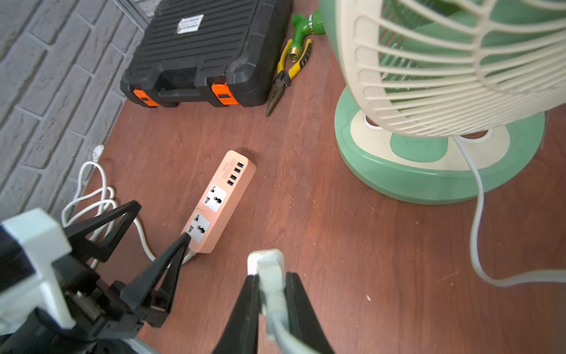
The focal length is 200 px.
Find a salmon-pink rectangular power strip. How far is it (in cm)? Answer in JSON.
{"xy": [233, 176], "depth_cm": 33.0}
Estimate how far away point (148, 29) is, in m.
0.51
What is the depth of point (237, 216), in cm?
33.6
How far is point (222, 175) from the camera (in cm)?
33.4
